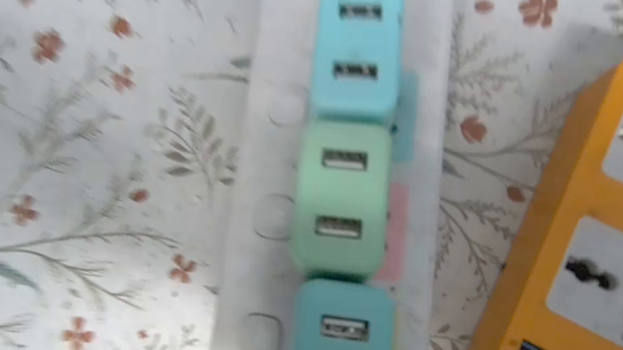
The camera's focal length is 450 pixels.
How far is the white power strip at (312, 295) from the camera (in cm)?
16.3
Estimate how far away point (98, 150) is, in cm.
21.9
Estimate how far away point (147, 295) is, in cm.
20.4
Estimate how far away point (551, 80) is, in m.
0.199
